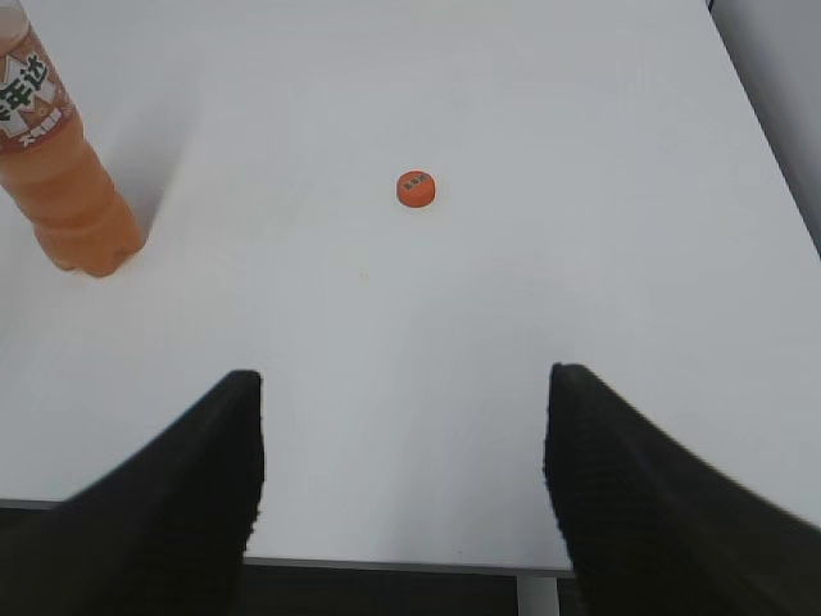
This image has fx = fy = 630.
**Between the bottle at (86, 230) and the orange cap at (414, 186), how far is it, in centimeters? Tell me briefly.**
A string stretched from the orange cap at (414, 186) to the bottle at (86, 230) would measure 21.7cm.

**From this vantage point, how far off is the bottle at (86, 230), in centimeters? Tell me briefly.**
From the viewpoint of this photo, the bottle at (86, 230) is 39.2cm away.

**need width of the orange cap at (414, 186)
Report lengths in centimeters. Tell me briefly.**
The orange cap at (414, 186) has a width of 2.8cm.

